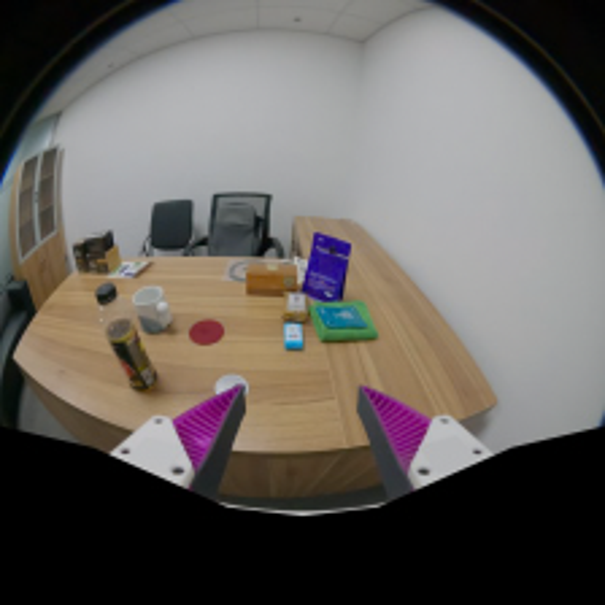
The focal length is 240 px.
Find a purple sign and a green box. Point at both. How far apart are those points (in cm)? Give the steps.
Purple sign: pixel (328, 271), depth ≈ 69.5 cm
Green box: pixel (349, 333), depth ≈ 58.3 cm
Difference in the image plane ≈ 17.5 cm
Depth difference = 69.5 - 58.3 = 11.2 cm
Total distance = sqrt(difference in the image plane^2 + depth difference^2) = sqrt(17.5^2 + 11.2^2) = 20.8 cm
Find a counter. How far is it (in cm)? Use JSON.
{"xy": [163, 387], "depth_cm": 40.0}
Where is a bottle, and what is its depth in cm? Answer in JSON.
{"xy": [125, 355], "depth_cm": 32.1}
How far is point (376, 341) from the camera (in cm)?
60.2
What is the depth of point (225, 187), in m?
1.649
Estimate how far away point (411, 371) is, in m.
0.523
